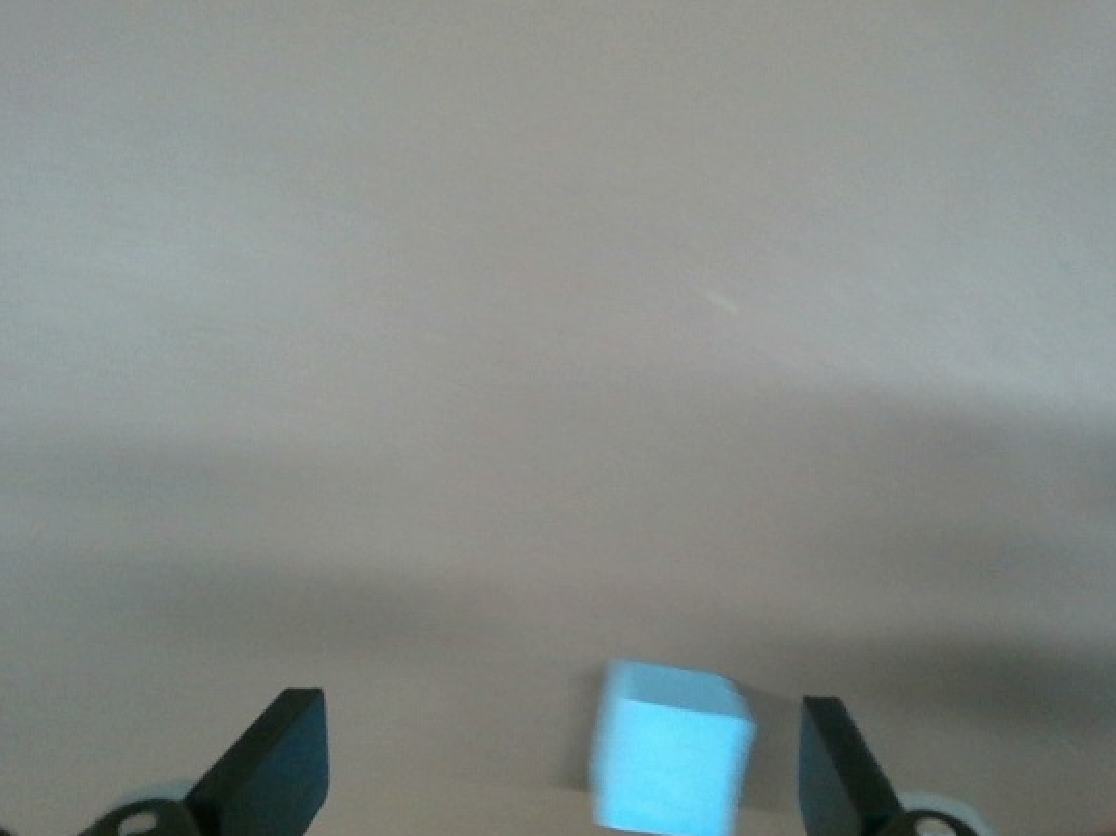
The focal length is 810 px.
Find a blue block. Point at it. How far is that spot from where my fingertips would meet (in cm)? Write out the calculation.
Where the fingertips would meet: pixel (563, 742), depth ≈ 16.4 cm
Blue block: pixel (675, 731), depth ≈ 36.9 cm
Forward = object depth − fingertip depth = 36.9 − 16.4 = 20.5 cm
Right of the fingertips ≈ 3.8 cm
Down from the fingertips ≈ 7.3 cm
Distance = √(forward² + right² + down²) = √(20.5² + 3.8² + 7.3²) = 22.1 cm
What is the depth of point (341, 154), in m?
0.399
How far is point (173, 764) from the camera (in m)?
0.405
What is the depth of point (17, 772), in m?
0.402
